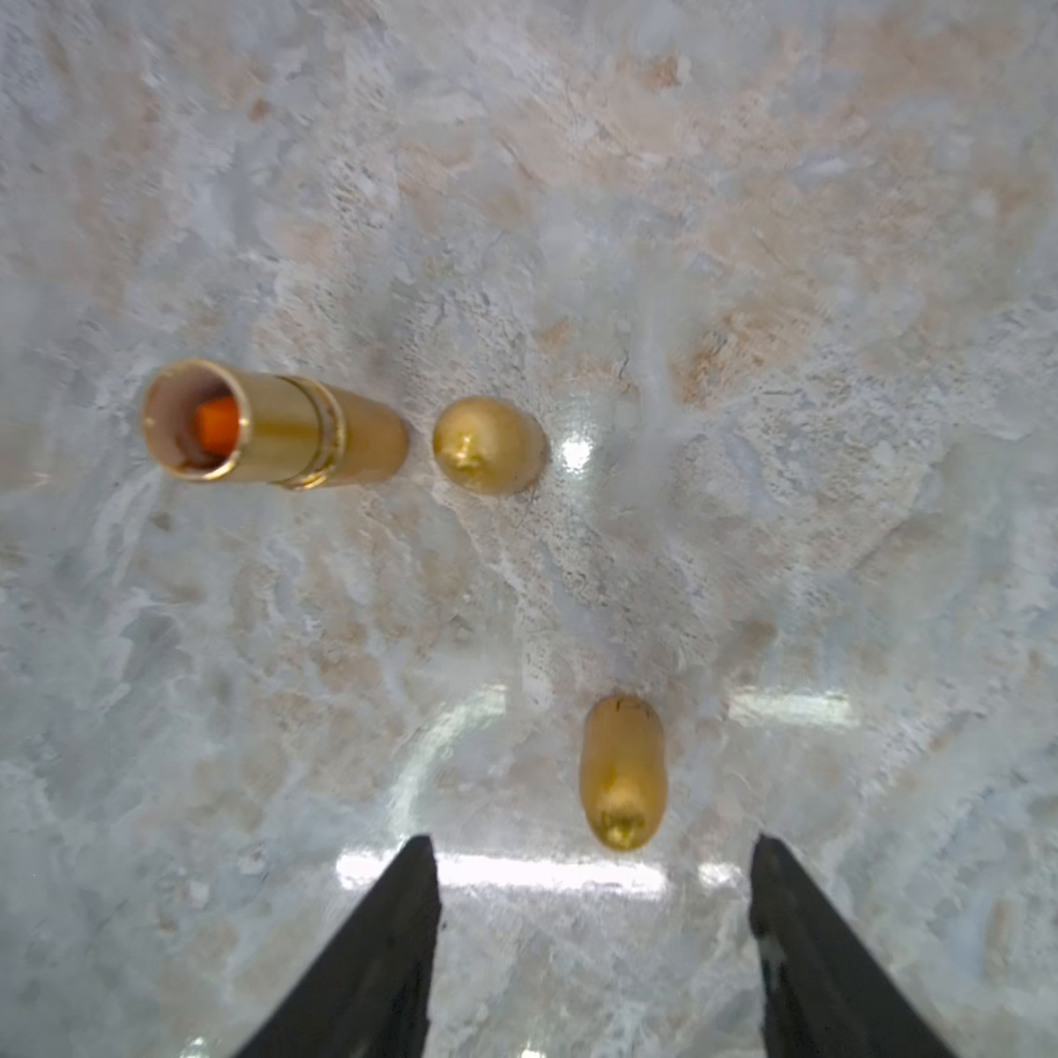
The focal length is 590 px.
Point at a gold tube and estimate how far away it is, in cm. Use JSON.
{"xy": [318, 435], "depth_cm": 10.2}
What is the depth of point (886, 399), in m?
0.136
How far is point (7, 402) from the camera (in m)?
0.144
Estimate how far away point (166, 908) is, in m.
0.151
